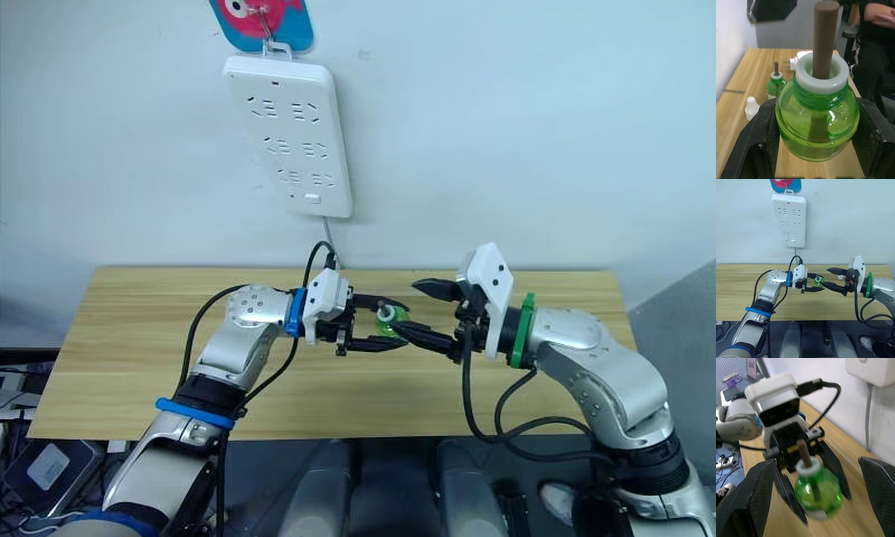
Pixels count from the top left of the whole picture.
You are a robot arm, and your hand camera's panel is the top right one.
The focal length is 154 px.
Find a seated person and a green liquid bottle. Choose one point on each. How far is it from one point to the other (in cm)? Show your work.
Seated person: pixel (894, 21), depth ~ 72.4 cm
Green liquid bottle: pixel (816, 118), depth ~ 6.7 cm
Gap in the image plane ~ 55.8 cm
Depth gap = 72.4 - 6.7 = 65.7 cm
Total distance = sqrt(gap in the image plane**2 + depth gap**2) = sqrt(55.8**2 + 65.7**2) = 86.2 cm
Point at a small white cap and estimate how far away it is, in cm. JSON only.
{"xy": [751, 106], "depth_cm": 24.1}
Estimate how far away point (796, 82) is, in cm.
6.5
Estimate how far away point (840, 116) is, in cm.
6.8
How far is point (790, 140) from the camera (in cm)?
7.1
